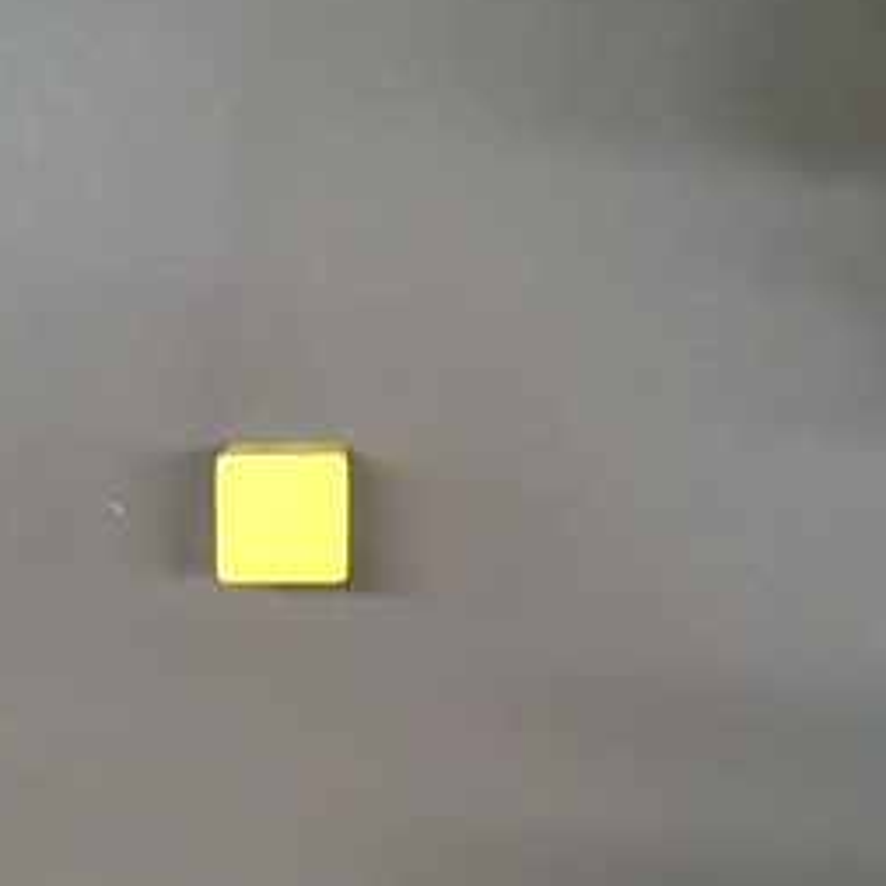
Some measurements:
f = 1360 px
Tell me the distance from the viewpoint to the yellow block. Use centimeters. No need to be exact.
=> 51 centimeters
The yellow block: how wide (centimeters)? No need to be exact.
=> 5 centimeters
